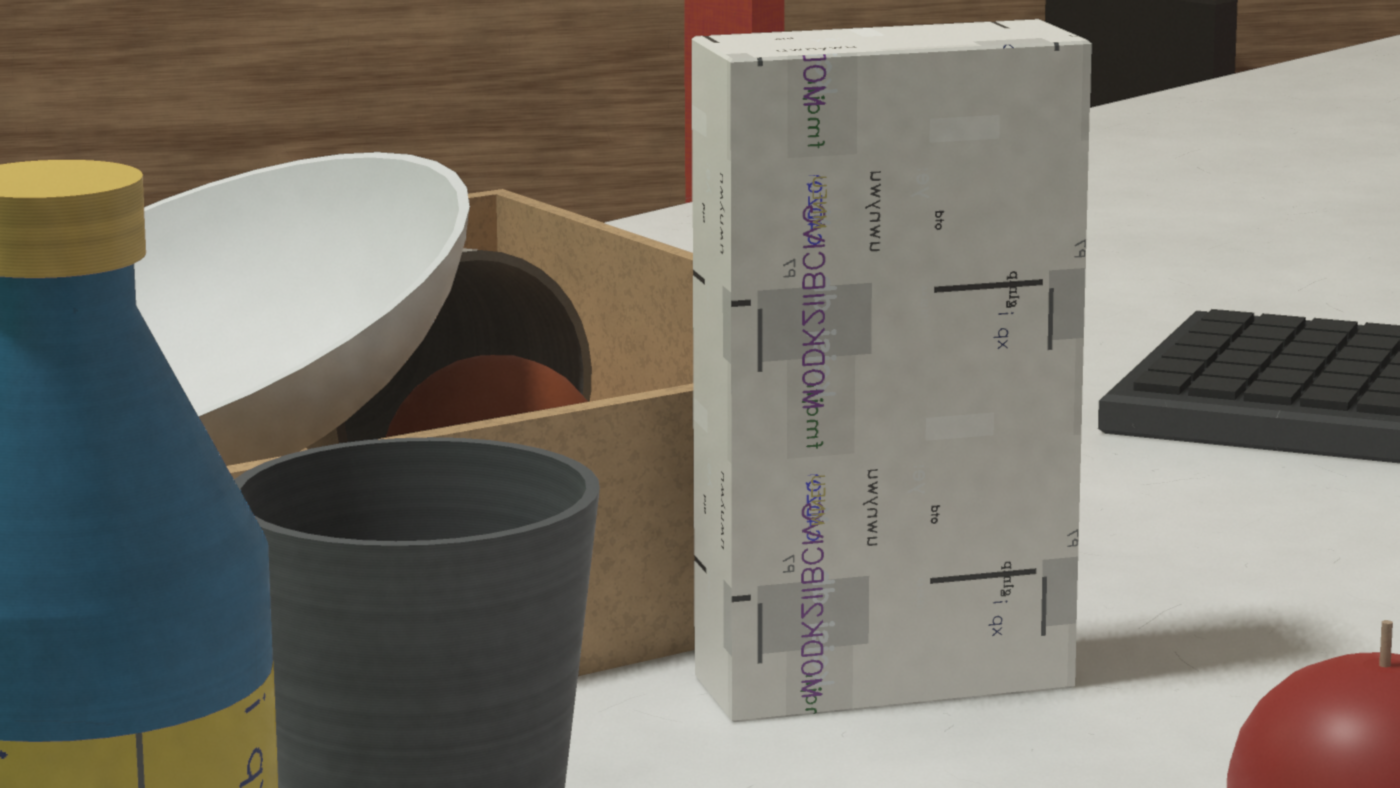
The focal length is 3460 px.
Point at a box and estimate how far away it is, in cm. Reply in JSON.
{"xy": [887, 363], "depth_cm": 89.5}
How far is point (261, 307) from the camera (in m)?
1.043
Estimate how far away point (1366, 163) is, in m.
1.615
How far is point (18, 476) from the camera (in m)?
0.549
